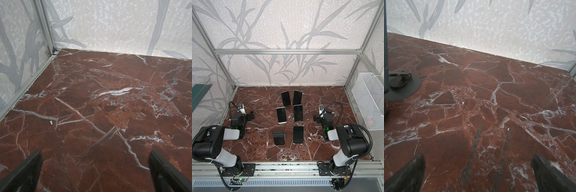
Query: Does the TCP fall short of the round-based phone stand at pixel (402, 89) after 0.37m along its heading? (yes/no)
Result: No.
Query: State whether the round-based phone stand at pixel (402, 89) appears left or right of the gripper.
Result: For the round-based phone stand at pixel (402, 89), it's left.
